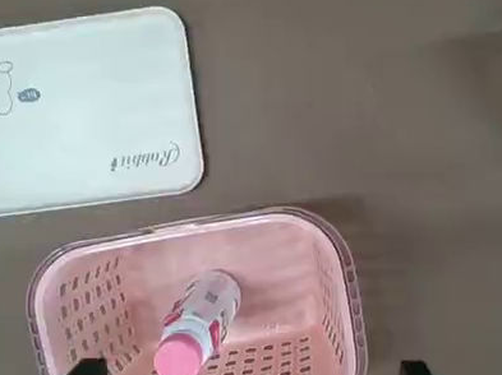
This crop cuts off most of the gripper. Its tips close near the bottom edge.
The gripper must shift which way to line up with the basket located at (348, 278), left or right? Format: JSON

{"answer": "right"}

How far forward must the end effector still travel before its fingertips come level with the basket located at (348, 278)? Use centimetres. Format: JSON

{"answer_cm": 27.5}

